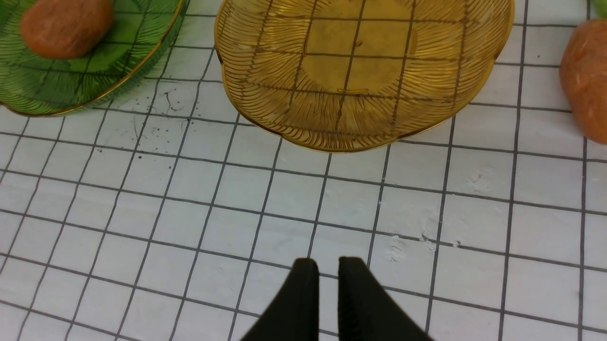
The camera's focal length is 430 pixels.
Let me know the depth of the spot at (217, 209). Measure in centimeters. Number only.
37.7
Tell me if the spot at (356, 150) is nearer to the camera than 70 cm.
Yes.
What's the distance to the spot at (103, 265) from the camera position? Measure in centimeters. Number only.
38.2
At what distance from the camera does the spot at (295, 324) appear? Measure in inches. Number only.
3.2
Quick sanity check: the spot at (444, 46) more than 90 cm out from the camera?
No.
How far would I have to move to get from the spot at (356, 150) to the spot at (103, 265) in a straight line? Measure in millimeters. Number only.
246
